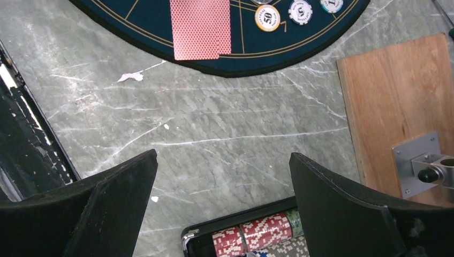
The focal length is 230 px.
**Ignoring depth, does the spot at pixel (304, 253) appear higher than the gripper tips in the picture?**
No.

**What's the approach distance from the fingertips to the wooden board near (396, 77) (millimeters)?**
241 mm forward.

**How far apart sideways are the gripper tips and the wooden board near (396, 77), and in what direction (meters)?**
Something like 0.290 m right.

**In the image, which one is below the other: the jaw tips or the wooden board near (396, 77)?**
The jaw tips appear below the wooden board near (396, 77) in the image.

